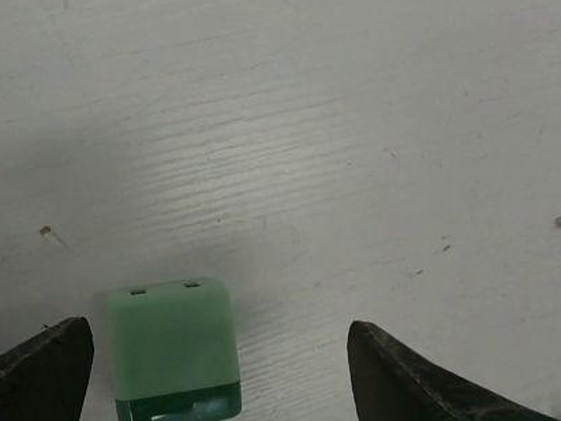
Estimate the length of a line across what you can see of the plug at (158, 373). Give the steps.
True span ≈ 4.0 cm
Opposite edges: (112, 379), (238, 364)
Apparent span = sqrt((238 - 112)^2 + (379 - 364)^2) = 127 px
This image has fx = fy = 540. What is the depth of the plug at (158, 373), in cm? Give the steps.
Distance = focal length * true span / apparent span = 540 * 4.0 / 127 = 17.0 cm
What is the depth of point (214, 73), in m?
0.19
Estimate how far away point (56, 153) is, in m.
0.18
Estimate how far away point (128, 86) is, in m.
0.18
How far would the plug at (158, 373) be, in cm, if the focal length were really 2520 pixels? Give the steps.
Distance = focal length * true span / apparent span = 2520 * 4.0 / 127 = 79.4 cm
